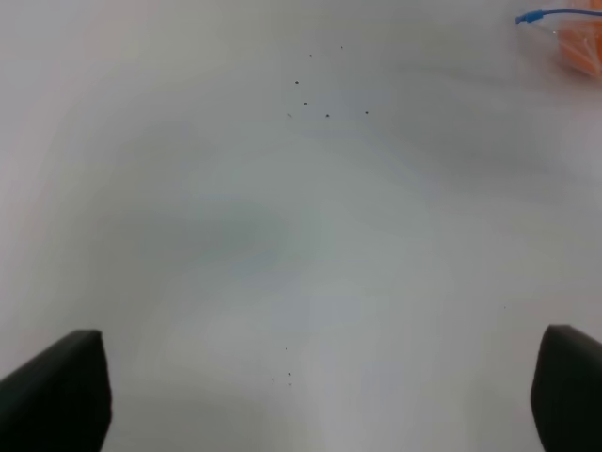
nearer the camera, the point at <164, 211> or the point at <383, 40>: The point at <164, 211>
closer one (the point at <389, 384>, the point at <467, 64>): The point at <389, 384>
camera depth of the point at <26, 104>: 0.46 m
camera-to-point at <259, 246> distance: 0.41 m
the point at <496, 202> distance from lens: 0.44 m
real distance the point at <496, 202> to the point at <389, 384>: 0.16 m
